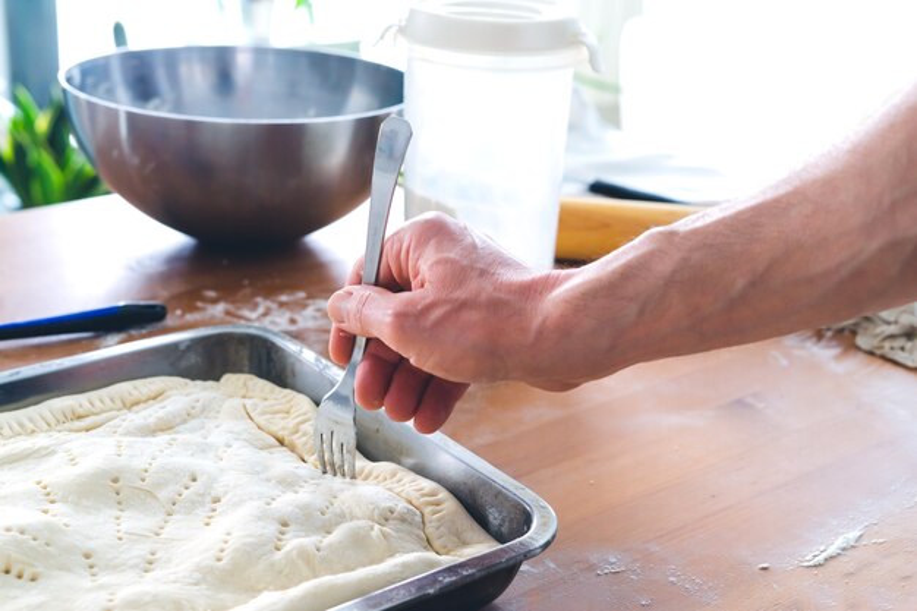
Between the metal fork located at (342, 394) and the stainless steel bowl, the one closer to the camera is the metal fork.
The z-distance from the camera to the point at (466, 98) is 1180 mm.
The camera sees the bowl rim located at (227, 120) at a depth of 1205 mm.
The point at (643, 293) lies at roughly 879 mm from the camera.
